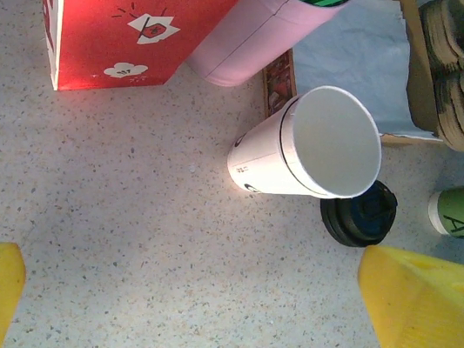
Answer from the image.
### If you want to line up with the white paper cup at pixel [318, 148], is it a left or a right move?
Right.

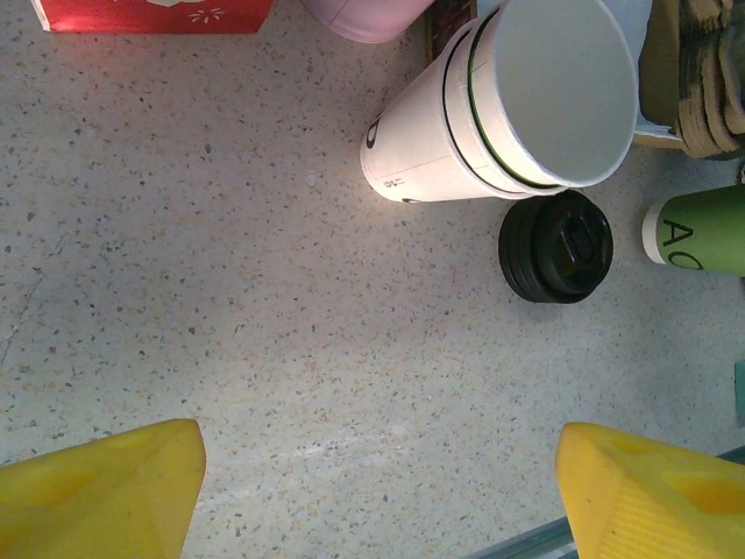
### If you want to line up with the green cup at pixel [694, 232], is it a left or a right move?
Right.

